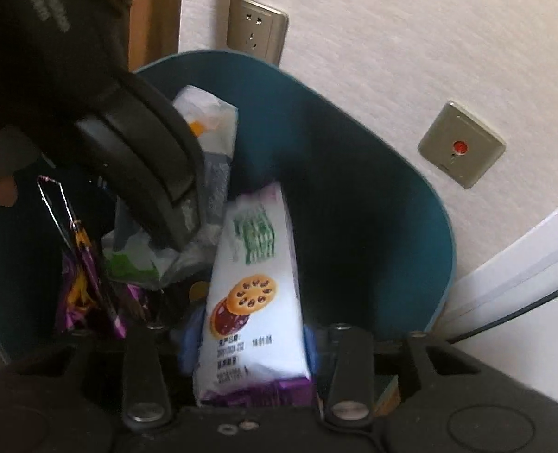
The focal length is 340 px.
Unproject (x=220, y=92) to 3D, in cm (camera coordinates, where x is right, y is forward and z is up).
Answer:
(-4.0, 22.2, 9.5)

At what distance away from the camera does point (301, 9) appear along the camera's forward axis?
321mm

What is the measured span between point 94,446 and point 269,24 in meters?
0.42

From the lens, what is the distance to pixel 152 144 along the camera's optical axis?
0.09m

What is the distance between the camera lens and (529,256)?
333 millimetres

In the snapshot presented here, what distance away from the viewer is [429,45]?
27.7cm

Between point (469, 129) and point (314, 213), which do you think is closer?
point (314, 213)

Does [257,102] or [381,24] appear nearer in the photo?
[257,102]

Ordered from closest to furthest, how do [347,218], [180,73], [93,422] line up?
[93,422]
[180,73]
[347,218]

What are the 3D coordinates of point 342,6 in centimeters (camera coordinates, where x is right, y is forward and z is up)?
(7.1, 29.5, 23.1)

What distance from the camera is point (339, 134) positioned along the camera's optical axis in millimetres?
207

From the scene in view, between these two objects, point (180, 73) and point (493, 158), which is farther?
point (493, 158)

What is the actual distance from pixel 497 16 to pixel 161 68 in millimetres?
291

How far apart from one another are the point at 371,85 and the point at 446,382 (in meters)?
0.36

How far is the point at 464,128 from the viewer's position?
0.32 metres

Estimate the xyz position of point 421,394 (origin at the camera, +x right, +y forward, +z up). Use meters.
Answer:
(0.030, 0.059, -0.034)

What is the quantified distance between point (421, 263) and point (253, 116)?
15.3cm

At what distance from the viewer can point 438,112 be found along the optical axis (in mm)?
328

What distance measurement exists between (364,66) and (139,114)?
12.70 inches

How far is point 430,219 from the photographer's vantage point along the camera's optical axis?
179 millimetres

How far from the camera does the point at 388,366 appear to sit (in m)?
0.08

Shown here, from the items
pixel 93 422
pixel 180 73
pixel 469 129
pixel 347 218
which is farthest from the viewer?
pixel 469 129
